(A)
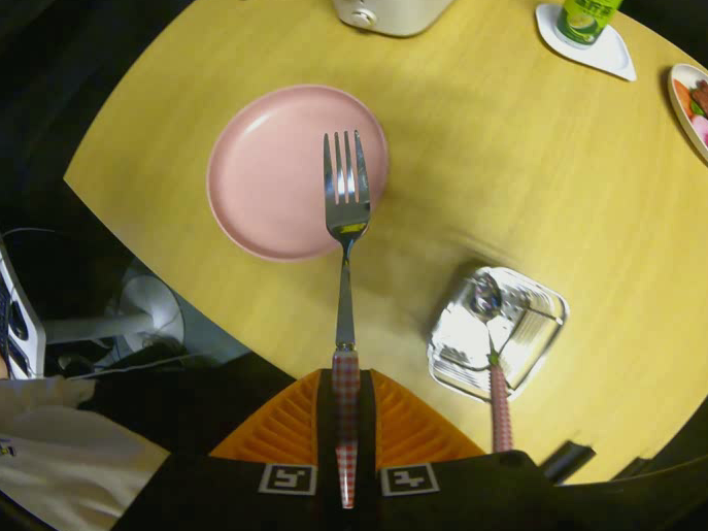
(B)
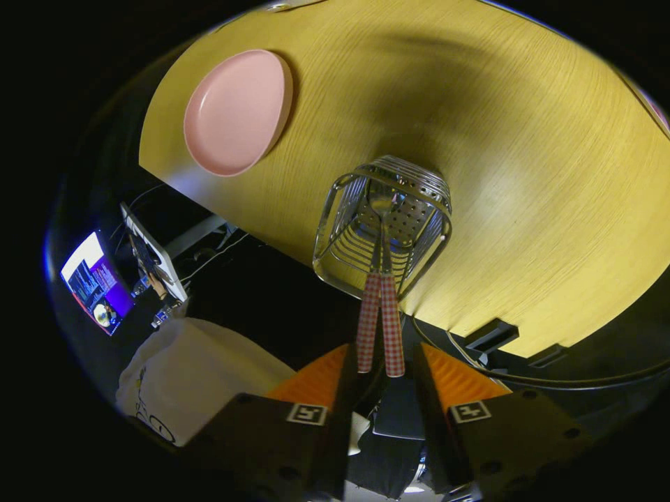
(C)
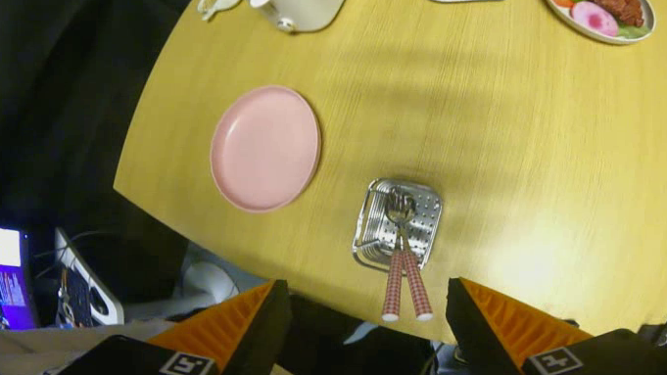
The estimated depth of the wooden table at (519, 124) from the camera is 34 cm.
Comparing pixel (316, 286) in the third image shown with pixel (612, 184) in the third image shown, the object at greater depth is pixel (316, 286) in the third image shown.
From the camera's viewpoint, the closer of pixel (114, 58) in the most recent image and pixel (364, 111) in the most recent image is pixel (364, 111) in the most recent image.
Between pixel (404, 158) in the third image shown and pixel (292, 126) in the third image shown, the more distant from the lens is pixel (292, 126) in the third image shown.
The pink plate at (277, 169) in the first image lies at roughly 34 cm from the camera.
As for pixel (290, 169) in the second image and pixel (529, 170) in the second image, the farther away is pixel (290, 169) in the second image.
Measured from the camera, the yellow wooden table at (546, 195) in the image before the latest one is 14 cm away.
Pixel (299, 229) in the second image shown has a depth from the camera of 30 cm.
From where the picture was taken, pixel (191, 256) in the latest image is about 162 cm away.
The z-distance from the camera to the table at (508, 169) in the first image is 30 cm.
